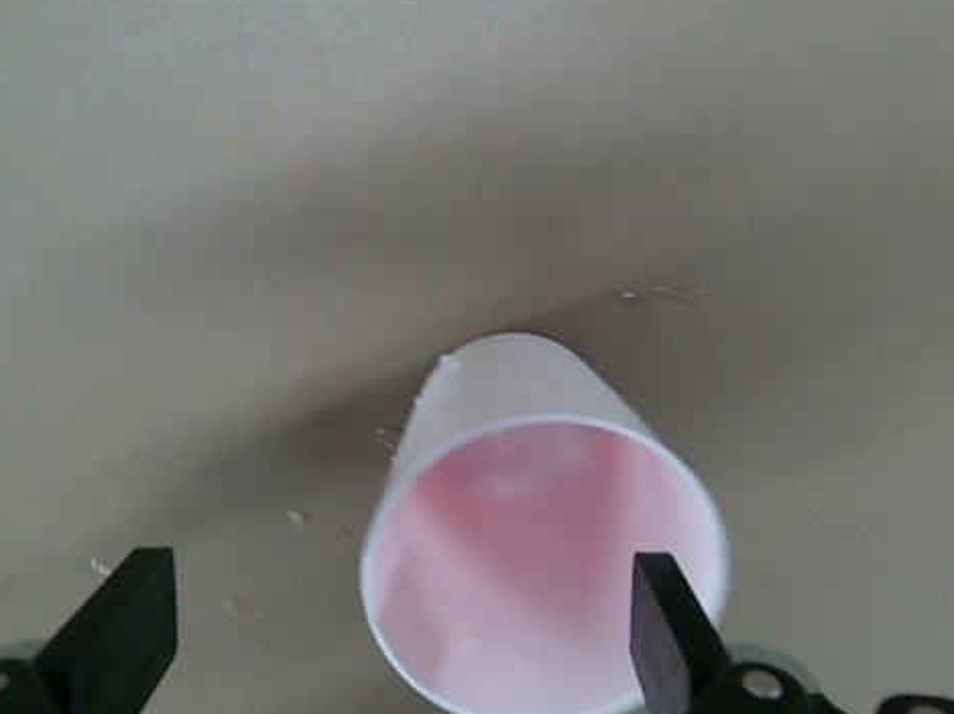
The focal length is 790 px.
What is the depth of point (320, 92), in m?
0.217
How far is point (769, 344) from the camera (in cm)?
24.1
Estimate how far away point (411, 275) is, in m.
0.231
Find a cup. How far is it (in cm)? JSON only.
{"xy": [527, 487], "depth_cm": 24.6}
